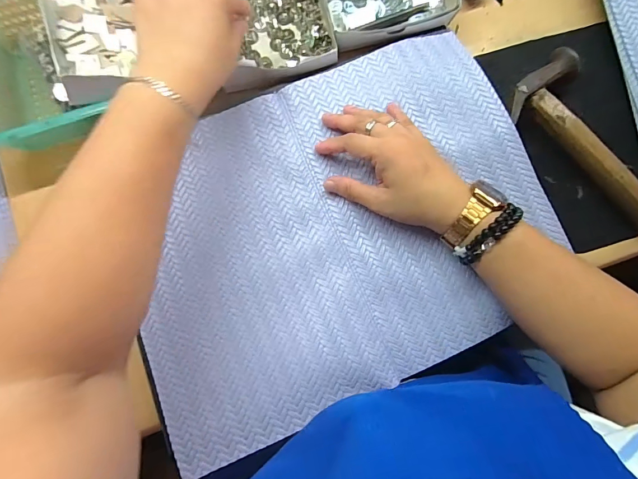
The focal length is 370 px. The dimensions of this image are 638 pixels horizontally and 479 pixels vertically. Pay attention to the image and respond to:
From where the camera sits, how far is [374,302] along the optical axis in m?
0.34

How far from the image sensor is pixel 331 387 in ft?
1.10

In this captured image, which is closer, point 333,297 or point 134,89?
point 134,89

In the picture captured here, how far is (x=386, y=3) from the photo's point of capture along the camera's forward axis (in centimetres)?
40.4

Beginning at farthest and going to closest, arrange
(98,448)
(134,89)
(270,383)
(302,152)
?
1. (302,152)
2. (270,383)
3. (134,89)
4. (98,448)

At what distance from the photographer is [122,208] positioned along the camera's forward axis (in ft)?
0.80

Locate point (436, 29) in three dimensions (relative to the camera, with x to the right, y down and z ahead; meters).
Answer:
(0.130, -0.231, 0.391)

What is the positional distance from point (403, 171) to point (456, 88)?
122 mm

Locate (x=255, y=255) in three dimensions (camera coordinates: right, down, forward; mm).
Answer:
(-59, 15, 361)

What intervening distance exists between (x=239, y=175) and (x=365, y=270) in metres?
0.16

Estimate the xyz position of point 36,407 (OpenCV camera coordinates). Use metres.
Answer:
(-0.136, 0.081, 0.196)

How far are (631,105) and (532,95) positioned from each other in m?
0.12

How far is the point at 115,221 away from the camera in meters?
0.24

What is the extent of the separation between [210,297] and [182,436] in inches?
4.67

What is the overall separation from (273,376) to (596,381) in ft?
0.88

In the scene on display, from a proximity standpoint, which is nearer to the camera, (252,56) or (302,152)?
(302,152)

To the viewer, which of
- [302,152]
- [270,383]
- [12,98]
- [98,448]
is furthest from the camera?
[12,98]

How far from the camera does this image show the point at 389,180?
0.32 metres

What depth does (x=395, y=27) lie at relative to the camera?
37.8 centimetres

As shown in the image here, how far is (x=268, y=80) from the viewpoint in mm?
406

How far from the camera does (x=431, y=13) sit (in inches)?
15.42

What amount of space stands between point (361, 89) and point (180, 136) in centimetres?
19.9
